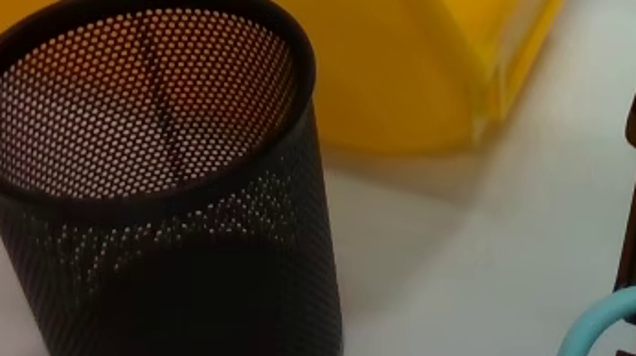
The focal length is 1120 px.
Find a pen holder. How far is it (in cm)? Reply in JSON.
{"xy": [151, 233], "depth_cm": 24.2}
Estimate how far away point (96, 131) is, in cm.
30.4
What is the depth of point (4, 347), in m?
0.335
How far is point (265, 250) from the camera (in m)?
0.265
